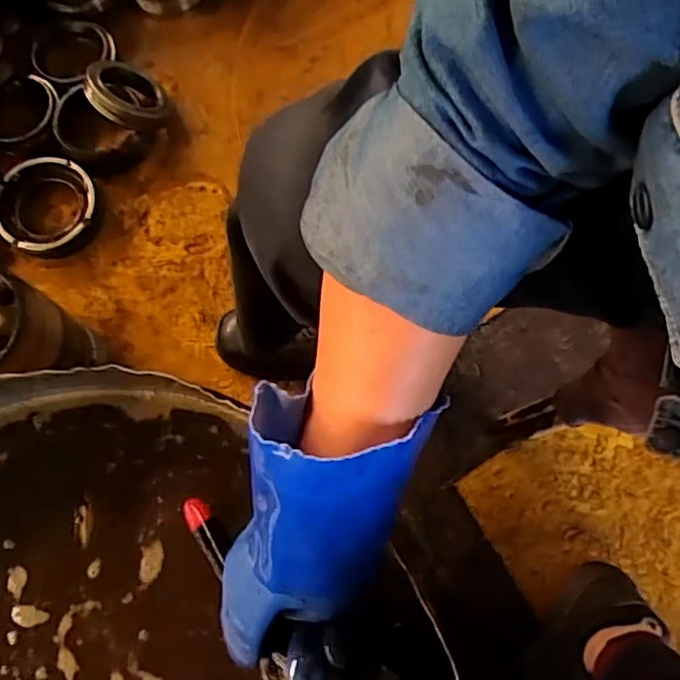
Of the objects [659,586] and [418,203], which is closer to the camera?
[418,203]

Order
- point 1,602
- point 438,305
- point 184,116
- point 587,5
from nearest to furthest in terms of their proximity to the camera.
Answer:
point 587,5
point 438,305
point 1,602
point 184,116

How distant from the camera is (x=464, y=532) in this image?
28.25 inches

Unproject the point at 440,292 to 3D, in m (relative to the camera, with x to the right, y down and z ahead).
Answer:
(0.043, -0.021, 0.265)

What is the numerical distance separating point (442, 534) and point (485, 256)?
53.2cm

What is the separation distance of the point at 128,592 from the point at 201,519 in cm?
9.3

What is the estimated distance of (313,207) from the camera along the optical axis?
284mm

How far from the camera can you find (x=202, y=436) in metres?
0.462

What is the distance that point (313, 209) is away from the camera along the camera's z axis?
28.3 centimetres

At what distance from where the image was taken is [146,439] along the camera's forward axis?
1.522 feet

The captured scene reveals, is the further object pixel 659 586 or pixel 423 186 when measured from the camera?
pixel 659 586

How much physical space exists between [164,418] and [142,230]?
1.332 ft

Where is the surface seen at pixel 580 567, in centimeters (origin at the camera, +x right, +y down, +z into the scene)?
(27.4, 25.9, 69.9)

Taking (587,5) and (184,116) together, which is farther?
(184,116)

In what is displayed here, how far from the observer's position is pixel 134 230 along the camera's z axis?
798 millimetres

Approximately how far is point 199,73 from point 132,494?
62.1 cm

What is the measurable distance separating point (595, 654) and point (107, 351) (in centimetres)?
62.9

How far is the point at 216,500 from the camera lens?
447 mm

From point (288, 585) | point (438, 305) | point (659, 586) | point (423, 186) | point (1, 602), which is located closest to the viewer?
point (423, 186)

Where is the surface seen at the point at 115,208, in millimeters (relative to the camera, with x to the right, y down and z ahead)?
(-296, -173, 807)

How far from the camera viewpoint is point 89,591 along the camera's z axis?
43.2cm

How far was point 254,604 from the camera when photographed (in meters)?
0.337

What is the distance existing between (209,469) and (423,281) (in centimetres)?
26.4
